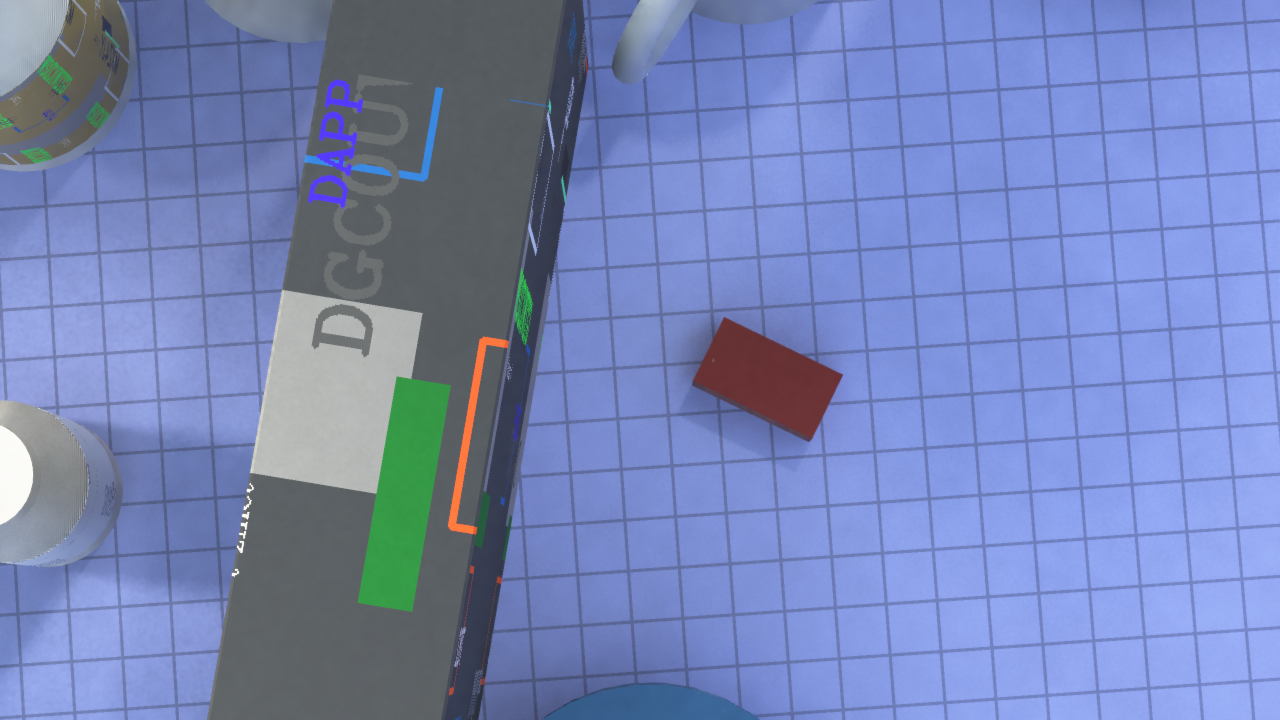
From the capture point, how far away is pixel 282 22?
102.0 centimetres

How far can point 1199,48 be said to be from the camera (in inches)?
41.53

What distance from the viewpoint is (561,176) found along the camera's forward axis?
993mm

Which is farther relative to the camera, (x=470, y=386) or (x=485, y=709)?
(x=485, y=709)

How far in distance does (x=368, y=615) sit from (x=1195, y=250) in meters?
0.332

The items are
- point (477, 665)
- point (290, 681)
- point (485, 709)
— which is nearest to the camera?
point (290, 681)

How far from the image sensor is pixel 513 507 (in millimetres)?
1038

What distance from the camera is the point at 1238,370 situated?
1047mm

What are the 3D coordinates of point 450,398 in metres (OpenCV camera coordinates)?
(-0.048, 0.010, 0.848)

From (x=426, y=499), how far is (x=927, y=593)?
9.62 inches

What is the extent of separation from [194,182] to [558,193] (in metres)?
0.130

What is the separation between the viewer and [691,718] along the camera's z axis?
990 mm

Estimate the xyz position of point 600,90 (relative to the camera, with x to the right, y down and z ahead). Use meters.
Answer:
(-0.012, -0.084, 1.054)

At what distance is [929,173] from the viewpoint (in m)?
1.052

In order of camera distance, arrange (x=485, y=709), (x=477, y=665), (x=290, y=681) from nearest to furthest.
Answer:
(x=290, y=681) < (x=477, y=665) < (x=485, y=709)

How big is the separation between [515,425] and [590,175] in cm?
11.9

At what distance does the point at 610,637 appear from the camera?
1.040m

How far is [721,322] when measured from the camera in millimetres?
1028

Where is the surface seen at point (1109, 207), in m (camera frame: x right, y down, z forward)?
(0.146, -0.047, 1.051)

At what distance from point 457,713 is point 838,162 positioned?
243mm

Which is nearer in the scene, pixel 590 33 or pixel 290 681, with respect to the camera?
pixel 290 681

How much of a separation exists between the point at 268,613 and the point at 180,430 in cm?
21.2
